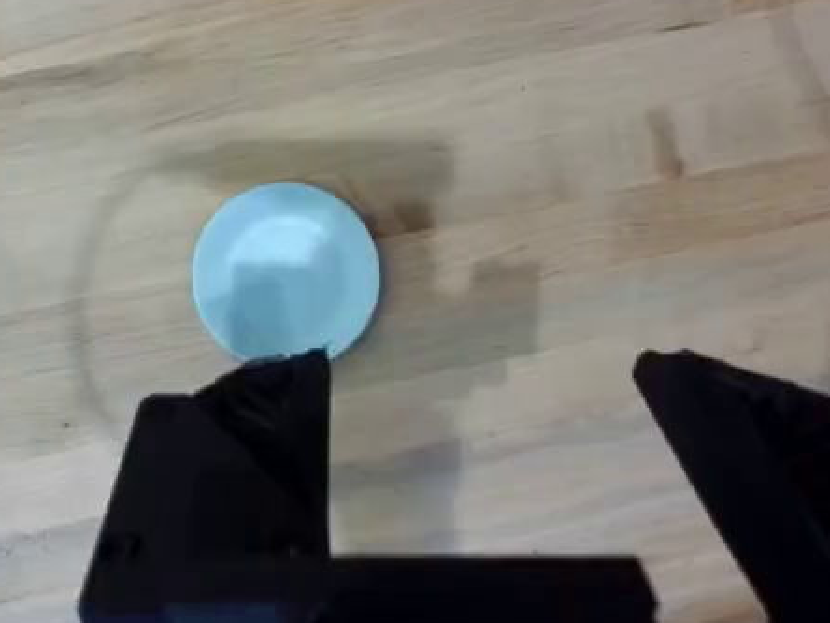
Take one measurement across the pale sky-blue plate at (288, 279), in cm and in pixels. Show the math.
True span ≈ 11.6 cm
Edge pixels: (191, 275), (379, 267)
Apparent span = √((379 - 191)² + (275 - 267)²) = 188 px
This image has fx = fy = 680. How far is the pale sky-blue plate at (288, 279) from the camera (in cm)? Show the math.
Distance = focal length × true span / apparent span = 680 × 11.6 / 188 = 42.0 cm
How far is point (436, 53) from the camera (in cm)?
41.3
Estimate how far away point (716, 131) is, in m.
0.43
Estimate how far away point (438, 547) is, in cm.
45.6
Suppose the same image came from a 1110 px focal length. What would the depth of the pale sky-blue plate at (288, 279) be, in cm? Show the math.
Distance = focal length × true span / apparent span = 1110 × 11.6 / 188 = 68.5 cm
